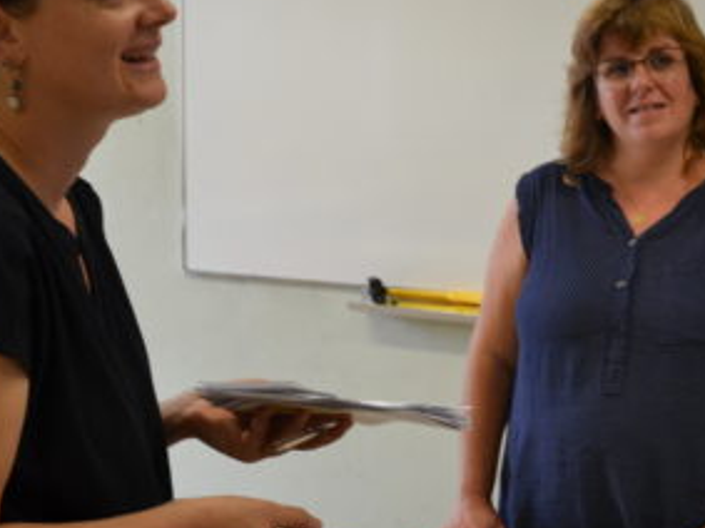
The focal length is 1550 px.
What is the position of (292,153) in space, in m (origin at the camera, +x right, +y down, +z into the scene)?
(-0.16, -0.30, 4.21)

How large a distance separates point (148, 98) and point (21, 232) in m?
0.25

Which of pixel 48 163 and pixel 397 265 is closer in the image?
pixel 48 163

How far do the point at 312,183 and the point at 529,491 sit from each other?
5.67ft

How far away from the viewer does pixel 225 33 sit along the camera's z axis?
14.0ft

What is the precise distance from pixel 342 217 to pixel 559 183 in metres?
1.51

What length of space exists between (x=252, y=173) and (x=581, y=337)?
191 cm

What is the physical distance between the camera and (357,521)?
425 centimetres

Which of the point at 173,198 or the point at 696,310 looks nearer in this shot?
the point at 696,310

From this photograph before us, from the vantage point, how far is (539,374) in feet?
8.52

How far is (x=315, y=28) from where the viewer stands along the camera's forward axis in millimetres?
4130

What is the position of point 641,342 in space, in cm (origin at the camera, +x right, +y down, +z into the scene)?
(47, 13, 249)

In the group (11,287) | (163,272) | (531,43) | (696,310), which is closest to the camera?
(11,287)

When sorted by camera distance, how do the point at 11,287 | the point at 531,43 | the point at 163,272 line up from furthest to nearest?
the point at 163,272 > the point at 531,43 > the point at 11,287

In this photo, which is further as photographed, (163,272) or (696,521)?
(163,272)

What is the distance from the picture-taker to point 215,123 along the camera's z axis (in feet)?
14.2

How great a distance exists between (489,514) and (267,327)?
172 cm

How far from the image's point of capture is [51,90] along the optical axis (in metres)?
1.53

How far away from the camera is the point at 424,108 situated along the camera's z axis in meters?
3.97

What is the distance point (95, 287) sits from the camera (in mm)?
1588

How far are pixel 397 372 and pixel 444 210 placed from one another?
0.46 m

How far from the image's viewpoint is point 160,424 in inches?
65.2

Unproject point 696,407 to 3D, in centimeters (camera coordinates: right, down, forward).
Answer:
(55, 23, 246)
